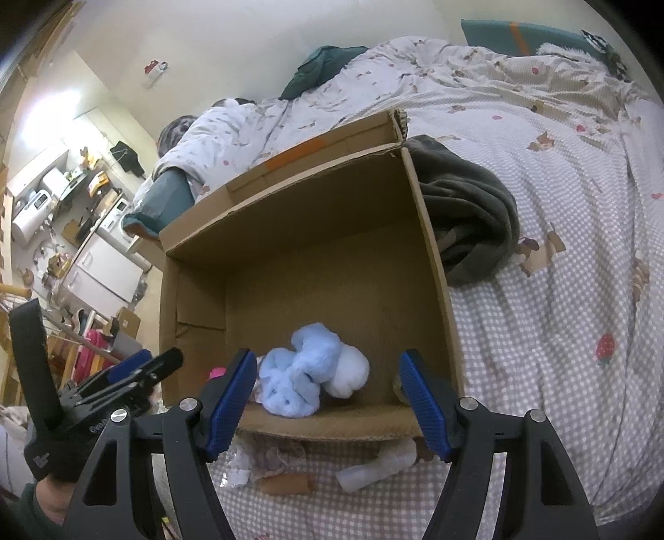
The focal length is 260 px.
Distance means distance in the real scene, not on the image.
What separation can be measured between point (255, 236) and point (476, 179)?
23.7 centimetres

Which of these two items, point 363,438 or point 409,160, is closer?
point 363,438

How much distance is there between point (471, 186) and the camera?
201mm

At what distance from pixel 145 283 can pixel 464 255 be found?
9.340 feet

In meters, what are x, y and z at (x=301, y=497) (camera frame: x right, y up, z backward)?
(-0.026, -0.191, -0.174)

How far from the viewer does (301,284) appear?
0.940 feet

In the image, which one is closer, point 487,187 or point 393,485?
point 393,485

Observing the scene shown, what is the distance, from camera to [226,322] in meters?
0.330

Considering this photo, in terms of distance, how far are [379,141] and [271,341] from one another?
29.2 centimetres

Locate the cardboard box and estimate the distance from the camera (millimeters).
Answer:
[291, 233], 260 millimeters

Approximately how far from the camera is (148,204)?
499mm

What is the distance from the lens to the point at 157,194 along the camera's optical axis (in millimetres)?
533

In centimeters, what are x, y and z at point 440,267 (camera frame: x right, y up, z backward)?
(6.0, 1.1, -12.9)

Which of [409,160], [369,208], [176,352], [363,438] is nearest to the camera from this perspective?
[363,438]

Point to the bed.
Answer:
(560, 270)

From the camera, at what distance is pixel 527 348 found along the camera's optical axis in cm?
17.2

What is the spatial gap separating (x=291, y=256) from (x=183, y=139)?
3.035 feet

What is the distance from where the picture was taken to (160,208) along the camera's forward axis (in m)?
0.532

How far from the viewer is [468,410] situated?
0.069 metres
